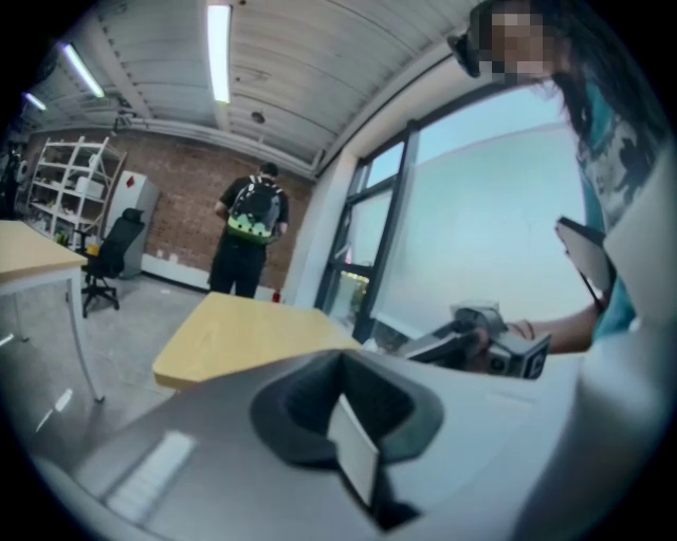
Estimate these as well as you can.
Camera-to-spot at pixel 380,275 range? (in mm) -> 1185 mm.
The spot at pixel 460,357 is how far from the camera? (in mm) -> 151 mm.
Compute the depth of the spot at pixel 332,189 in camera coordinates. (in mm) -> 1973 mm.
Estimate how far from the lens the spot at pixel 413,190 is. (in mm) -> 1143 mm.
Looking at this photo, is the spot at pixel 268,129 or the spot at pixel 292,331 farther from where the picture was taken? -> The spot at pixel 268,129.
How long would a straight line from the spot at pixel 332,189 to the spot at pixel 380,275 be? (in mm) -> 1424 mm.
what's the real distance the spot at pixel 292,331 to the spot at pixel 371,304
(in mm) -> 713 mm.
